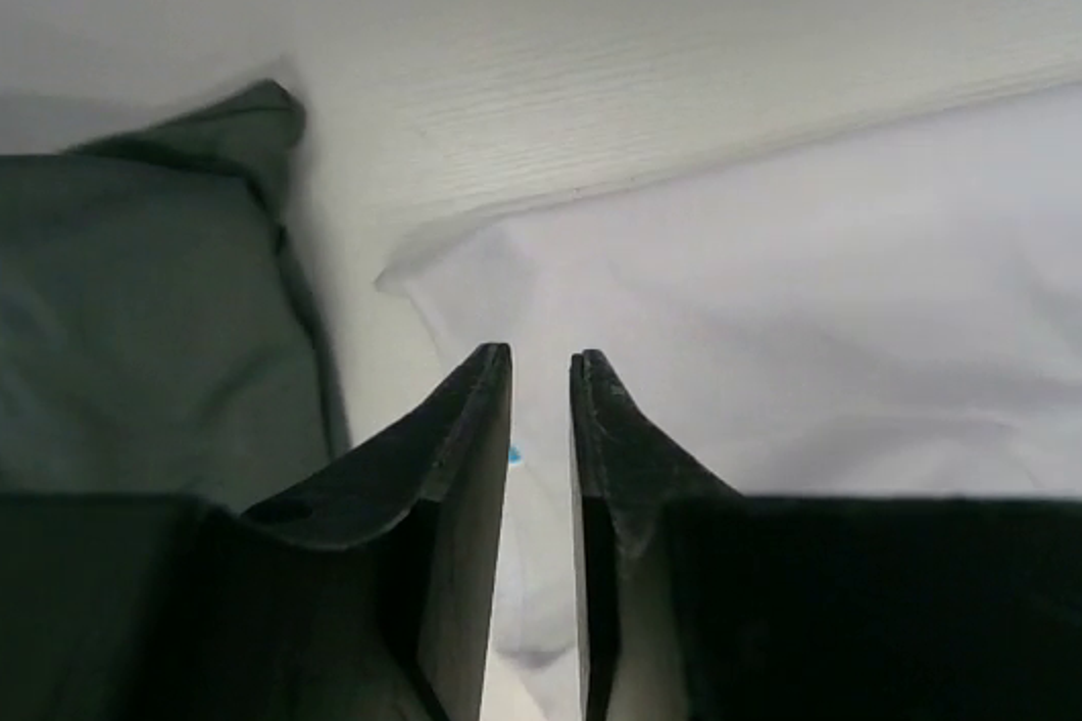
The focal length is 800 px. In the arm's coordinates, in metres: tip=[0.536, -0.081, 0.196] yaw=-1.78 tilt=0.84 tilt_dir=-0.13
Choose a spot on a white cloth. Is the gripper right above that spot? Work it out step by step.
White cloth: pixel (970, 299)
Where the gripper would land: (596, 294)
Error right in the picture ≈ 0.145 m
Error up in the picture ≈ -0.001 m
Picture right, in the arm's axes = (cos(yaw), sin(yaw)) = (cos(-1.78), sin(-1.78)) = (-0.208, -0.978)
Picture up, in the arm's axes = (-sin(yaw), cos(yaw)) = (0.978, -0.208)
Move = error right × picture right + error up × picture up = 0.145 × (-0.208, -0.978) + (-0.001) × (0.978, -0.208) = (-0.031, -0.142) m
New position = tip + move = (0.536, -0.081) + (-0.031, -0.142) = (0.505, -0.223) m
Distance to move = √((-0.031)² + (-0.142)²) = 0.145 m
Lined up (within 0.02 m)? 0.145 ≥ 0.02, so no
